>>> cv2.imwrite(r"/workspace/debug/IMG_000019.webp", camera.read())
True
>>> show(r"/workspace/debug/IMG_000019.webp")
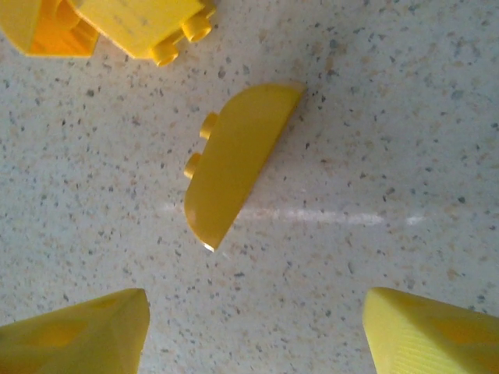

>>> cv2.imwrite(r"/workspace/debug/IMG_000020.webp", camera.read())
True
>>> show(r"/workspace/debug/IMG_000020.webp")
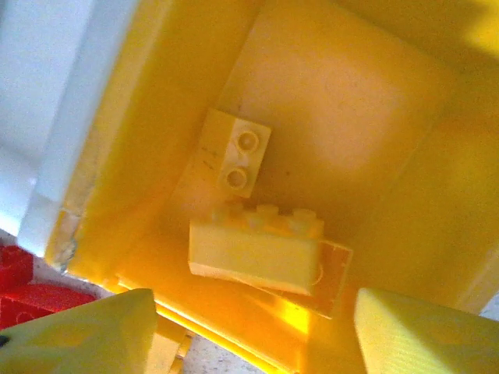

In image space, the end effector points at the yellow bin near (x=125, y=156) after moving up.
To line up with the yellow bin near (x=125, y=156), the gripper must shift left.
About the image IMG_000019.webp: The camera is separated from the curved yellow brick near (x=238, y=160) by 98 mm.
